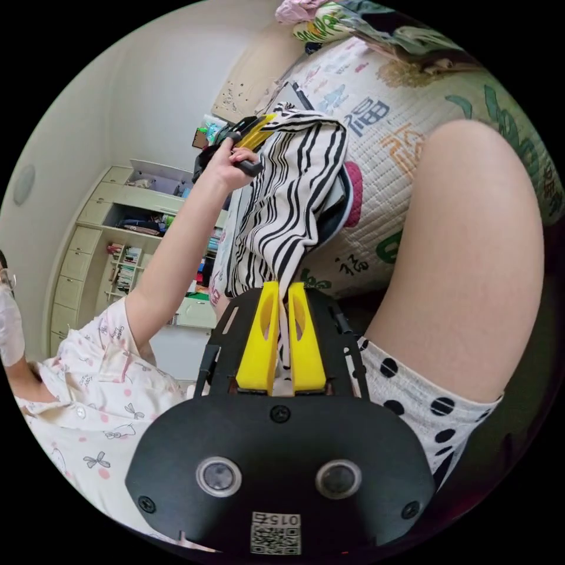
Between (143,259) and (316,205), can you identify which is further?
(143,259)

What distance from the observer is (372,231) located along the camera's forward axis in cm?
24.5

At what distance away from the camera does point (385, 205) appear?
0.199 metres

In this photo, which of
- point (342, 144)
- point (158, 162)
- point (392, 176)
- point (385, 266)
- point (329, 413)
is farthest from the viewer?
point (158, 162)

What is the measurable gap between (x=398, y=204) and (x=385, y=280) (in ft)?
0.703

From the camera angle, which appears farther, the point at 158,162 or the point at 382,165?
the point at 158,162

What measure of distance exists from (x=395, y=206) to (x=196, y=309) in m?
2.972

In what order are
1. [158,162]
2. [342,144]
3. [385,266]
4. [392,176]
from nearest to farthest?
[392,176] → [342,144] → [385,266] → [158,162]

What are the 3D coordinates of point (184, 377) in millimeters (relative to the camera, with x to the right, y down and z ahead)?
(-1900, 1800, 2715)

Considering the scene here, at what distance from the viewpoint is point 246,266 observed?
1.420ft

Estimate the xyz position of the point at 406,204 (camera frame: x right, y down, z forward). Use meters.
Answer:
(0.179, -0.116, 0.175)

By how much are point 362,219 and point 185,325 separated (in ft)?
9.593

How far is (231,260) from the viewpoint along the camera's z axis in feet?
2.023

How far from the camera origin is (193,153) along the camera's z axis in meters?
2.317

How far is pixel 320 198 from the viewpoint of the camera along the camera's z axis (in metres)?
0.212

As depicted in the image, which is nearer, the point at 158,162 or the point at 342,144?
the point at 342,144

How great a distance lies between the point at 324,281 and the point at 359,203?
0.234 meters

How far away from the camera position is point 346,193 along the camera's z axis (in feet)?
0.673

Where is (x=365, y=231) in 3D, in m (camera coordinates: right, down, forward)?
(0.147, -0.094, 0.251)

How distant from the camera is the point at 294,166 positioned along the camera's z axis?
11.71 inches

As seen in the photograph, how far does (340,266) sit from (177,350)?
11.540 feet

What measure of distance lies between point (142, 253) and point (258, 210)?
12.136 feet

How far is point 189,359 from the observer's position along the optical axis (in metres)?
2.880
